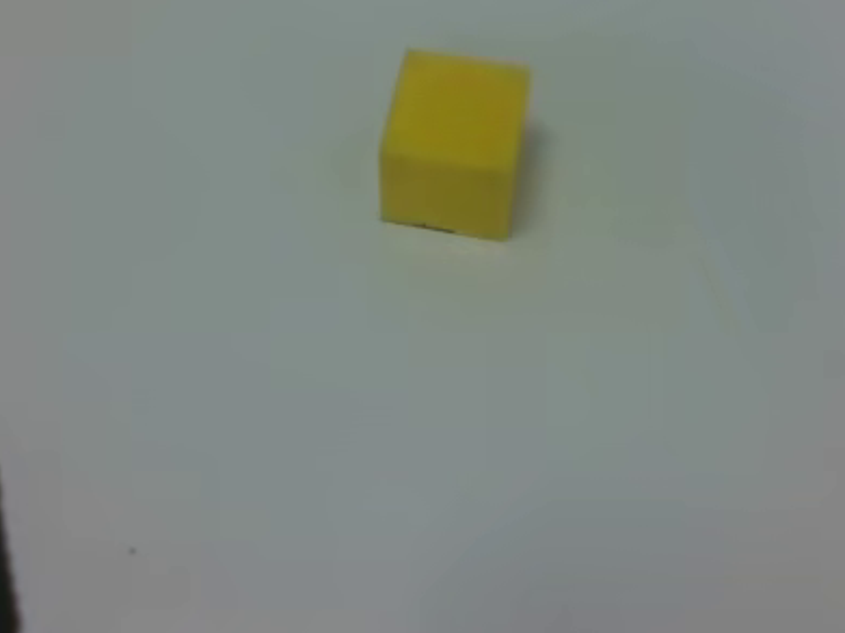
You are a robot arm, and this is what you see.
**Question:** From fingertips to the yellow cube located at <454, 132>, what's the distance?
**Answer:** 27.3 centimeters.

